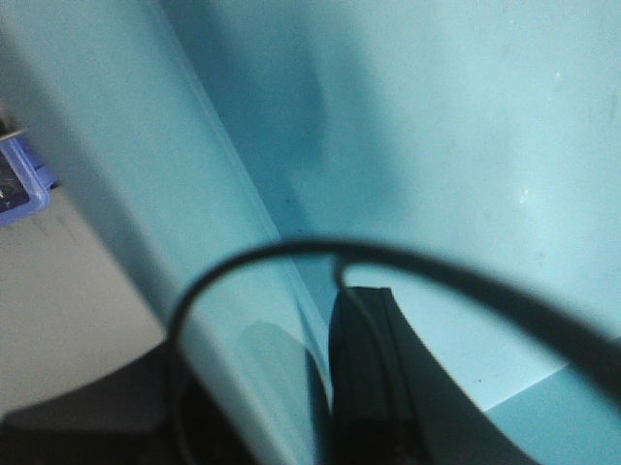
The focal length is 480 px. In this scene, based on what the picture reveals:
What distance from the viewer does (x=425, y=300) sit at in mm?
177

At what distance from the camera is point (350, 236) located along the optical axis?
6.39 inches

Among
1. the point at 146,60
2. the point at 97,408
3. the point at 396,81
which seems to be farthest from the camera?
the point at 396,81

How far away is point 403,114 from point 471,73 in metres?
0.024

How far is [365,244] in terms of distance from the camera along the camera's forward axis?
0.164 m

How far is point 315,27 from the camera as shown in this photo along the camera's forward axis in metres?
0.136

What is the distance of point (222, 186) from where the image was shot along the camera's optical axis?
4.48 inches

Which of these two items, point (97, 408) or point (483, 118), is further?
point (483, 118)

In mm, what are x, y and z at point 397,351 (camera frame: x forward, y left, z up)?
(85, -17, -25)

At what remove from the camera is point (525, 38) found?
14.6 cm

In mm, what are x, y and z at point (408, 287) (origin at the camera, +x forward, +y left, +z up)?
(174, -40, -28)

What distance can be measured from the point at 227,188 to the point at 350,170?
51mm

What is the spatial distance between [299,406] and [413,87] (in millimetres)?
109

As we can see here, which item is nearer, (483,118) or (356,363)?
(356,363)

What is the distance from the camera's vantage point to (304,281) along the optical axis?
161 millimetres

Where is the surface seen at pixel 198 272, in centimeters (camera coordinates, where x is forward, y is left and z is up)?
(7.1, 1.5, -0.9)

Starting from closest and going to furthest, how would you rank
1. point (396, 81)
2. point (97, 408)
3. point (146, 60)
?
point (97, 408)
point (146, 60)
point (396, 81)

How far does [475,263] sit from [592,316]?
5.6 cm

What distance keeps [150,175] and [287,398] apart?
1.56 inches

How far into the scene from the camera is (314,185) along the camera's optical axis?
0.155 metres

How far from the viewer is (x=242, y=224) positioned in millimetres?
119

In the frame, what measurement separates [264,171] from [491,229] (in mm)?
89

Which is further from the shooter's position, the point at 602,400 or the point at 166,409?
the point at 602,400
